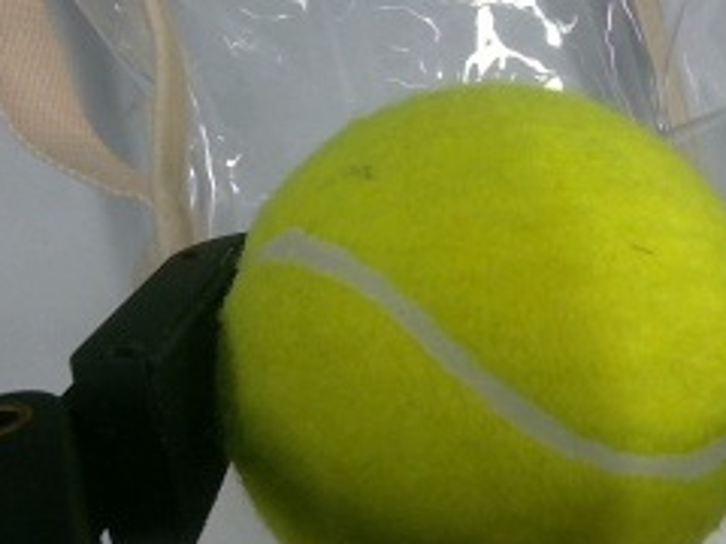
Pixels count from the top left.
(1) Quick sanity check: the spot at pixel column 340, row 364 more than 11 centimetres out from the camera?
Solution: no
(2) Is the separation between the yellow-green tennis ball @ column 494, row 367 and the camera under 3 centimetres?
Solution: no
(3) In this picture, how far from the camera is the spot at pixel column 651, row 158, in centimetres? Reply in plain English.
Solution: The spot at pixel column 651, row 158 lies at roughly 7.6 centimetres from the camera.
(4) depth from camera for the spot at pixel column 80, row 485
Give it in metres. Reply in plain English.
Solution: The depth of the spot at pixel column 80, row 485 is 0.065 metres.
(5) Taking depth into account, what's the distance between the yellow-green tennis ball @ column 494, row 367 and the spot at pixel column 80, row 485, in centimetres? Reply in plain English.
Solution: The direct distance between the yellow-green tennis ball @ column 494, row 367 and the spot at pixel column 80, row 485 works out to 4.1 centimetres.
